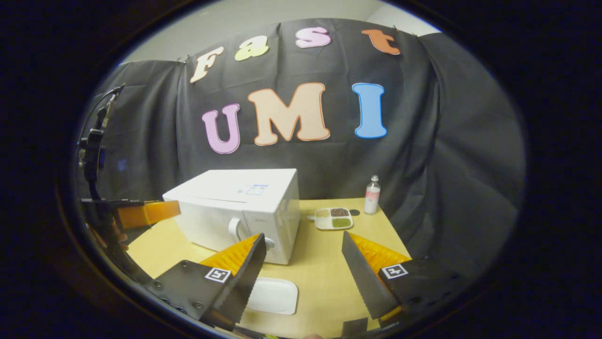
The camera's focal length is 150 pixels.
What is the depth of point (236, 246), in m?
0.107
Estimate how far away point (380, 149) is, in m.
0.654
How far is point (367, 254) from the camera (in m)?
0.093
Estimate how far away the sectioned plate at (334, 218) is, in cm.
64.2
